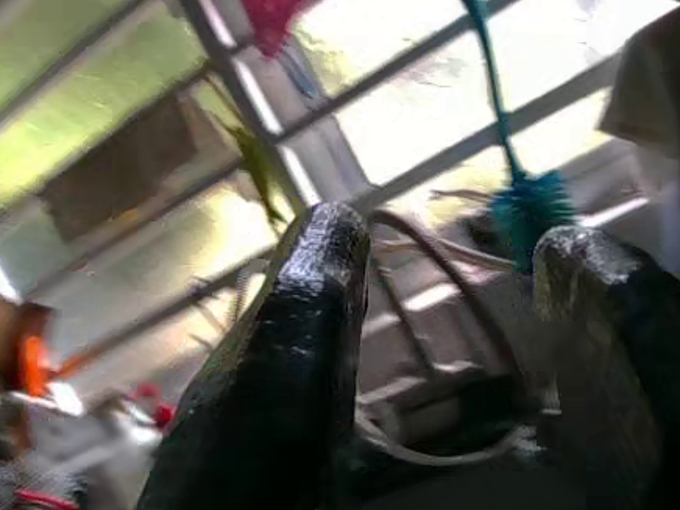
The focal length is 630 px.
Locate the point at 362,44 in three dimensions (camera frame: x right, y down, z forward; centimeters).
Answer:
(2.4, -22.1, 64.2)

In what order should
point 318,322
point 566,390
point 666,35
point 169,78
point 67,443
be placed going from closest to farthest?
point 318,322 → point 566,390 → point 666,35 → point 169,78 → point 67,443

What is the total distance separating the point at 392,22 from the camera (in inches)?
24.56

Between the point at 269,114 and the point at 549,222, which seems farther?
the point at 269,114

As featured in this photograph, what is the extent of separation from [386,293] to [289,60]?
0.905ft

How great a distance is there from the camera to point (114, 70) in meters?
0.772

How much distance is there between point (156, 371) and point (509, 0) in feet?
2.021

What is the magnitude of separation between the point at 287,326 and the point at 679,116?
1.379ft

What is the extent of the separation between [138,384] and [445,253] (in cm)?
48.0

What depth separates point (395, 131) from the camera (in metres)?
0.659

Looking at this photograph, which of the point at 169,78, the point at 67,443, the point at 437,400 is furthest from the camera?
the point at 67,443

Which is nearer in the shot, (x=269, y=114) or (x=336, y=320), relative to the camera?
(x=336, y=320)

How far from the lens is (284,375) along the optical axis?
61 mm

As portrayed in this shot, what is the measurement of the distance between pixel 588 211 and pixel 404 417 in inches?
10.94

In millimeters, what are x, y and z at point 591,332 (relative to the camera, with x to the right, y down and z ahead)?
(32, 10, 76)

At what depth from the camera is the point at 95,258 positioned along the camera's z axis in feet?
2.777

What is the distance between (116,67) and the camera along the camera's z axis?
2.526 ft

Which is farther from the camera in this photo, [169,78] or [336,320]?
[169,78]

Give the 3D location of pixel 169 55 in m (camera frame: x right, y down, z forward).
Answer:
(-0.199, -0.234, 0.732)

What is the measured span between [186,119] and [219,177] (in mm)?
76

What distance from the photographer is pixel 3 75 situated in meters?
0.842

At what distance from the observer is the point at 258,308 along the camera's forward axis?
0.230ft

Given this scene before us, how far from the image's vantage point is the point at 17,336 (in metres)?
0.843
